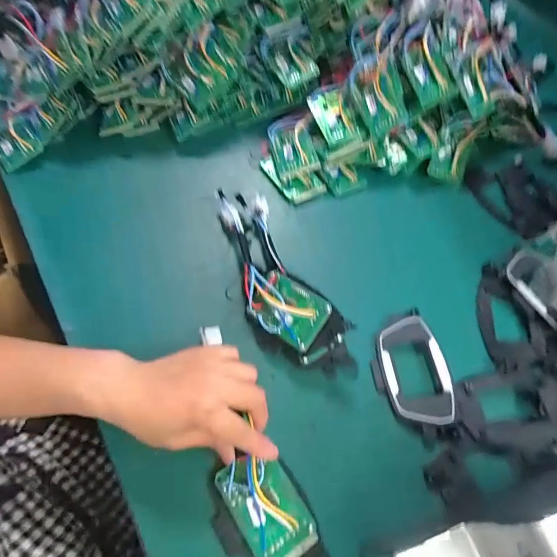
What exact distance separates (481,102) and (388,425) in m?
0.403

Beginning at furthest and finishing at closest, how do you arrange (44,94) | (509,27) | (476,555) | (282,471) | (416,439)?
(509,27) → (44,94) → (416,439) → (282,471) → (476,555)

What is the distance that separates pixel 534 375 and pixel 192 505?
0.329m

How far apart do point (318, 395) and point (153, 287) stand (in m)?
0.247

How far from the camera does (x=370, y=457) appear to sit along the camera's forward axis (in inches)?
13.80

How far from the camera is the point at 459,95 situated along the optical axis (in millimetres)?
486

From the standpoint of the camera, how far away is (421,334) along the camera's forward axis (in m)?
0.394

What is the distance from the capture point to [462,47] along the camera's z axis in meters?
0.492

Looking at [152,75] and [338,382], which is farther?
[152,75]

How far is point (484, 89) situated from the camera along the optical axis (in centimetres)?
50.5

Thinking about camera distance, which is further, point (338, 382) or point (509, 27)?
point (509, 27)

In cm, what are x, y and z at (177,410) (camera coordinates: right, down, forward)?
(-7.3, 9.5, 28.9)

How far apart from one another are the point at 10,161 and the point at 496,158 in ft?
1.979

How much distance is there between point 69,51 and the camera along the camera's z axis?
0.457 meters

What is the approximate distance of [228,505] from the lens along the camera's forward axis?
30.8cm

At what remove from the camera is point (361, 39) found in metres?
0.491

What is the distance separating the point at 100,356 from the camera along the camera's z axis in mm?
314

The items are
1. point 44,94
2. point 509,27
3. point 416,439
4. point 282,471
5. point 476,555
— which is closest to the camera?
point 476,555

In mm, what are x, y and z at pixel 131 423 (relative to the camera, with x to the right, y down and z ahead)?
(-107, 105, 292)

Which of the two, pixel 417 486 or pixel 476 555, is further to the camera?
pixel 417 486

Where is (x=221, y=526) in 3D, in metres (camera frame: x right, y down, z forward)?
(-0.043, 0.188, 0.304)

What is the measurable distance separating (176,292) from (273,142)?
0.752ft

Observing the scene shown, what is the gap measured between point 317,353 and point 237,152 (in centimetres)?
28.5
